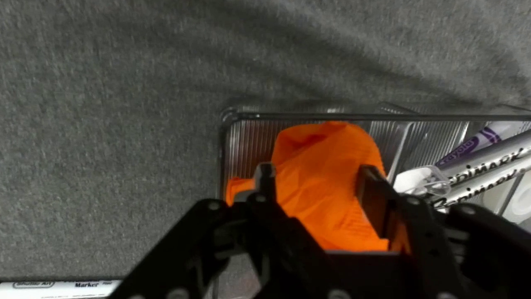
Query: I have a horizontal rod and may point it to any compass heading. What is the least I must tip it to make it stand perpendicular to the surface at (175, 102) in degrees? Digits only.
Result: 90
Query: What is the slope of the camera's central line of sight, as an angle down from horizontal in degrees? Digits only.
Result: 60
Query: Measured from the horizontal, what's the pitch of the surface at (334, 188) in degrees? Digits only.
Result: 36
